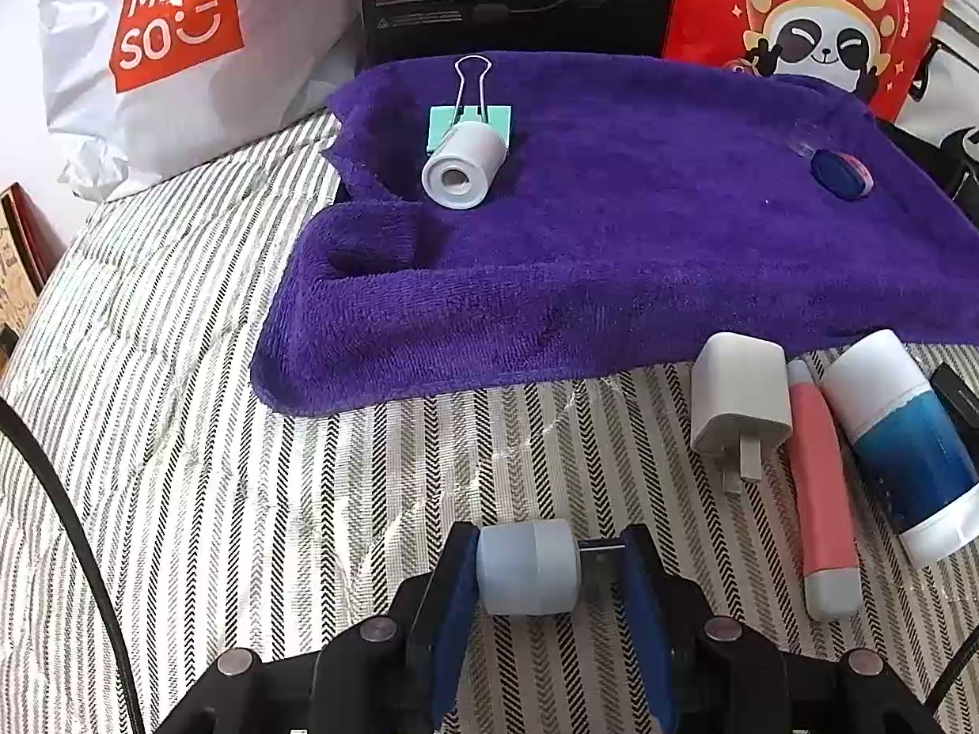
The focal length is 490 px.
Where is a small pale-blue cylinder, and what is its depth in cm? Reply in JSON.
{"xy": [529, 566], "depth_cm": 10.4}
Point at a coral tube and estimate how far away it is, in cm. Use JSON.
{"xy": [821, 489], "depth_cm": 12.8}
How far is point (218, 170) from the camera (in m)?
0.225
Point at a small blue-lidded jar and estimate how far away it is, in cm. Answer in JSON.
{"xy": [841, 170], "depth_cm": 22.2}
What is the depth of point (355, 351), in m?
0.130
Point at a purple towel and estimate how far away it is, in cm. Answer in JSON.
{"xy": [635, 244], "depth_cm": 18.5}
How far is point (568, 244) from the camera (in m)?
0.182
